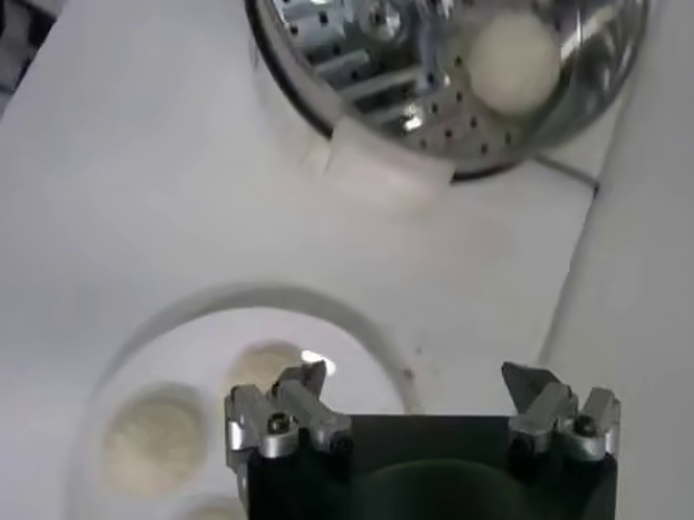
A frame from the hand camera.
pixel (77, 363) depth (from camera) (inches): 17.3
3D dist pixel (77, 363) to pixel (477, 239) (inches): 16.3
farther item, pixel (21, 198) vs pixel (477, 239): pixel (477, 239)
